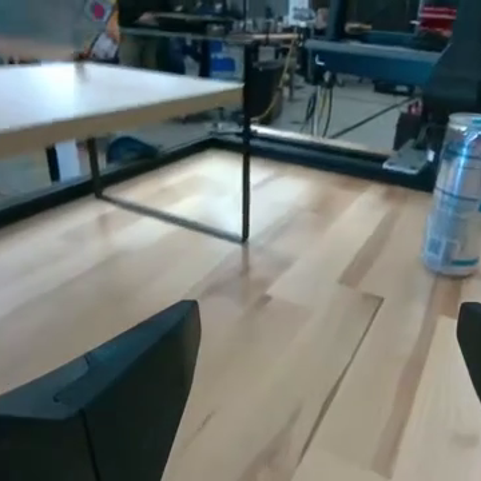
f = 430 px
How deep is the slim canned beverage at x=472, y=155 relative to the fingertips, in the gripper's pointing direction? 24.7 centimetres
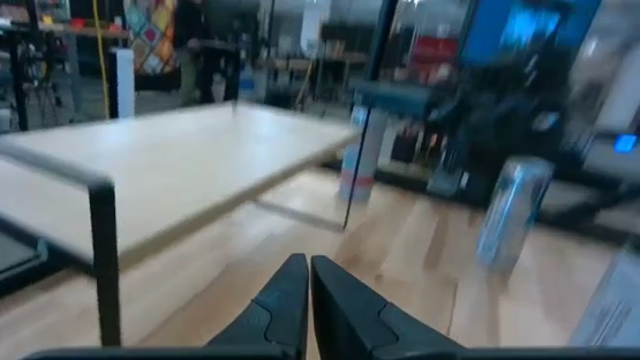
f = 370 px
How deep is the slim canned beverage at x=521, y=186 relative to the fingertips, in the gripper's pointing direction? 32.5 centimetres
